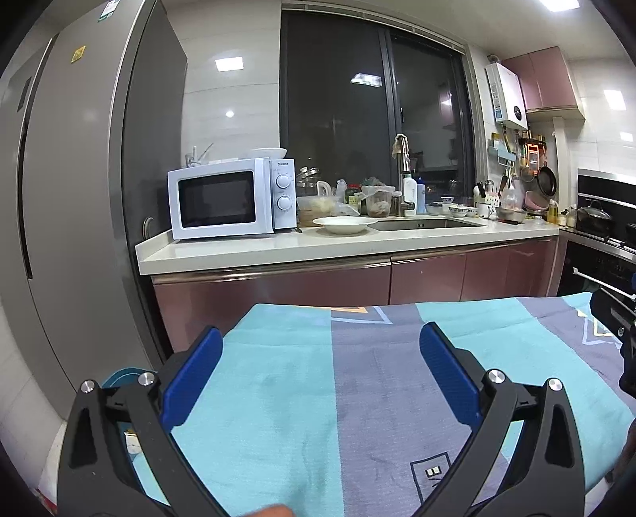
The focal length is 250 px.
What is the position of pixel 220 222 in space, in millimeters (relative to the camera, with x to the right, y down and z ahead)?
(-329, -114, 760)

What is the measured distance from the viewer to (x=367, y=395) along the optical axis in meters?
0.259

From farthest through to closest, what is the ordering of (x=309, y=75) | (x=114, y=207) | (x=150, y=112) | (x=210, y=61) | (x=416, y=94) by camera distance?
(x=416, y=94), (x=309, y=75), (x=210, y=61), (x=150, y=112), (x=114, y=207)

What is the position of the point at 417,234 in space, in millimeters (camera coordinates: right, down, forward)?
(322, -74, 770)

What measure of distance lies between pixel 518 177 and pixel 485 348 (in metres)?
2.032

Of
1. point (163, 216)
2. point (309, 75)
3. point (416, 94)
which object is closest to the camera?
point (163, 216)

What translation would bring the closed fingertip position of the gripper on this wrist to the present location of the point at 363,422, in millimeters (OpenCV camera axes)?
(47, 145, 88)

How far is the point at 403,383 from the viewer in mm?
272

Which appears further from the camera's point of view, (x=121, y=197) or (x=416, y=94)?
(x=416, y=94)

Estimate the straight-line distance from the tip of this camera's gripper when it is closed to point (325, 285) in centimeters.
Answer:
56.6

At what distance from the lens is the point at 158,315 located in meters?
0.643

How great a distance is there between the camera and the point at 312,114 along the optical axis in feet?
3.935

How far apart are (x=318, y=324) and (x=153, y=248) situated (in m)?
0.584

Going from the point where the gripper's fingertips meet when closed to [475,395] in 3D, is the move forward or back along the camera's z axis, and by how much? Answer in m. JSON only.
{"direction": "back", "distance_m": 0.072}

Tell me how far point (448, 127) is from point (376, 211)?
1030 mm

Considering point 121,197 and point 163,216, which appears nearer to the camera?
point 121,197

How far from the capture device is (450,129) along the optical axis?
1.462 metres

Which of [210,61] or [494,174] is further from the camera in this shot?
[494,174]

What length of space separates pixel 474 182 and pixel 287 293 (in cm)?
170.6

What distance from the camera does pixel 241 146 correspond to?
1.051 metres

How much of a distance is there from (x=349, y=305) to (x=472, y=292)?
1.831 ft

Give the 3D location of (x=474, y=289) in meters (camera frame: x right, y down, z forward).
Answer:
(0.637, 0.135, 0.866)

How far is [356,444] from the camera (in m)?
0.191

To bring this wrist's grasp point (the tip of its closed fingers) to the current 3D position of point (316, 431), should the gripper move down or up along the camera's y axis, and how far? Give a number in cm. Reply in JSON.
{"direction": "down", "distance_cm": 14.9}

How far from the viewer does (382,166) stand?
1.364 m

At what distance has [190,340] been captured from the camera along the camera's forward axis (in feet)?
2.144

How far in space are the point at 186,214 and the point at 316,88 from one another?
101.4 cm
